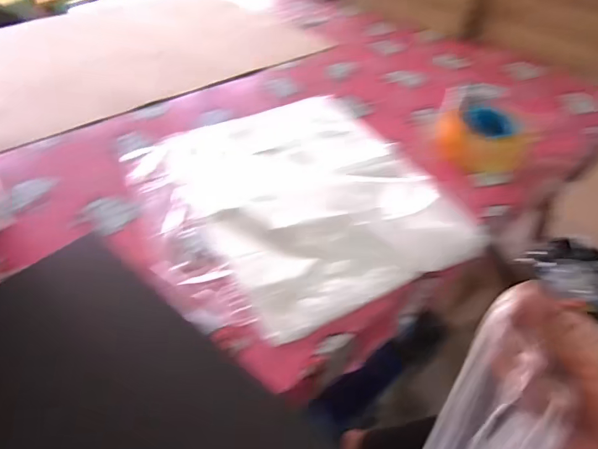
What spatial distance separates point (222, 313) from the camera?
465 mm

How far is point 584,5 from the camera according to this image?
864mm

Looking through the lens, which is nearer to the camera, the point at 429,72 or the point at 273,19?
the point at 429,72

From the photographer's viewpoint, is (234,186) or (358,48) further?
(358,48)

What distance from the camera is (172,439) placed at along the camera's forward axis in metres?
0.57

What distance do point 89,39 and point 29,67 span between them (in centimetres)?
17.4

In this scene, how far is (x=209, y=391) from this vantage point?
0.63 m

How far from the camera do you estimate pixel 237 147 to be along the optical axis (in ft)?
2.27

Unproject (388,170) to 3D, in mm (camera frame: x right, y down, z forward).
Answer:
(142, -86, 662)

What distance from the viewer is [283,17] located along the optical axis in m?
1.16

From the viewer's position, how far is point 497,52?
3.045 feet

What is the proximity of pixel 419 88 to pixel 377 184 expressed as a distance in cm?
33.7

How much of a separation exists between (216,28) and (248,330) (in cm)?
91.5

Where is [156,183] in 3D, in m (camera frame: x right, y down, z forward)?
(-0.212, -0.061, 0.625)

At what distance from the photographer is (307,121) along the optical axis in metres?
0.74

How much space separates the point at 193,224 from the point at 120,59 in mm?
596

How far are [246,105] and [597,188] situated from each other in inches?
60.06

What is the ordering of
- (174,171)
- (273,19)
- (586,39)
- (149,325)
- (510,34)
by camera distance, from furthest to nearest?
(273,19), (510,34), (586,39), (174,171), (149,325)

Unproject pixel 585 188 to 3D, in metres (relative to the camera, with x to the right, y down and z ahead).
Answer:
(1.130, -0.141, 1.652)

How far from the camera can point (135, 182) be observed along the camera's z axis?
624 millimetres

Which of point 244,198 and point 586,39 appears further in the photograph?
point 586,39

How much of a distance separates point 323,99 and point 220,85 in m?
0.20

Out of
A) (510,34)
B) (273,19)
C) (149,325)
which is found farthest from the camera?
(273,19)
